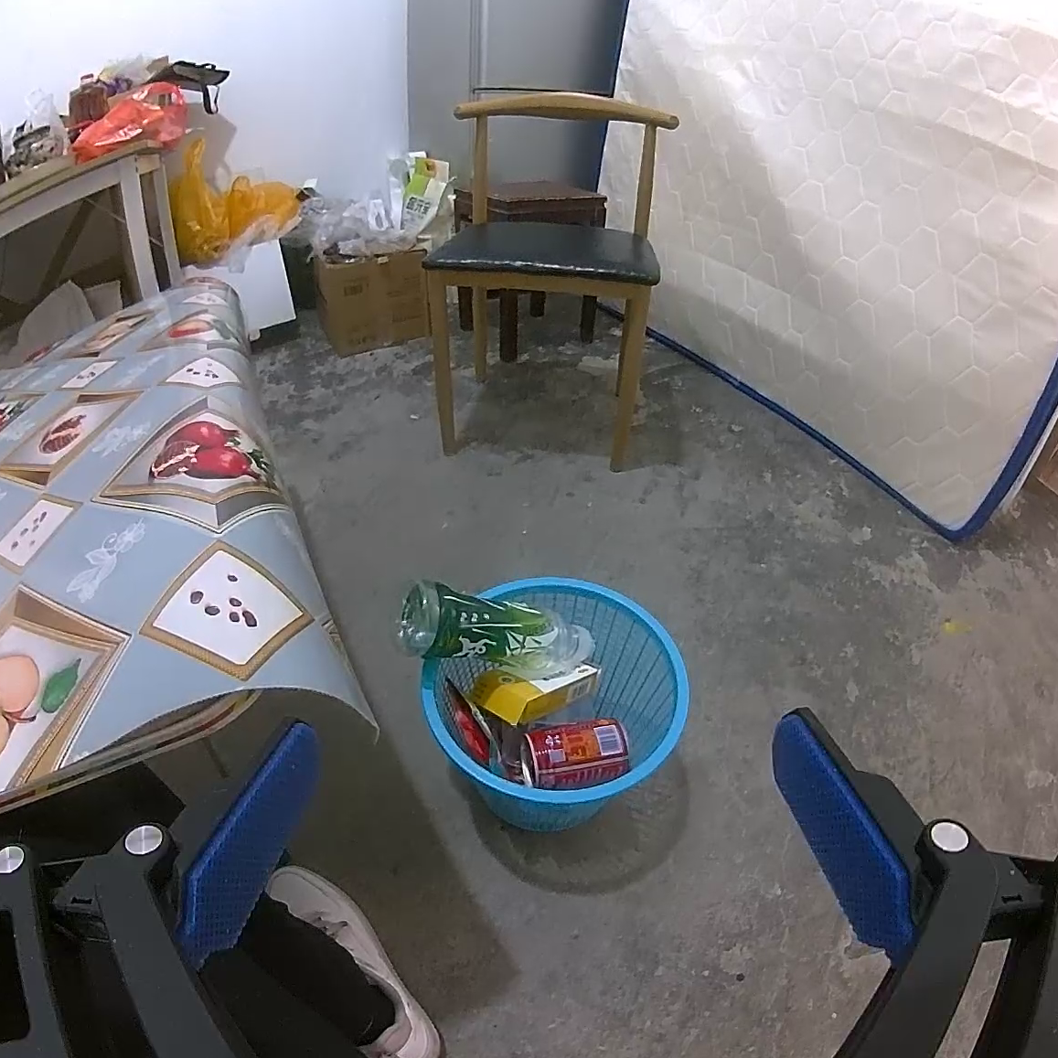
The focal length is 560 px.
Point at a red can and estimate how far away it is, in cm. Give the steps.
Pixel: (585, 752)
Edge pixels: (529, 762), (626, 747)
Size in the image = sqrt((626 - 529)**2 + (762 - 747)**2) = 98 px
Physical size ~ 9.0 cm
Distance from the camera = focal length * physical size / size in the image = 560 * 9.0 / 98 = 51.4 cm
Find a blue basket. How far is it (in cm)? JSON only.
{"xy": [641, 669], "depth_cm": 59.8}
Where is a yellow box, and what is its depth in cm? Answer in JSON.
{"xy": [514, 698], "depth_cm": 55.2}
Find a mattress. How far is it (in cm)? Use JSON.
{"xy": [895, 177], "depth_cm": 79.8}
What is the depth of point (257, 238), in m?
1.392
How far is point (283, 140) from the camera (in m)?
1.503
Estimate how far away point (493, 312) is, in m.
1.591
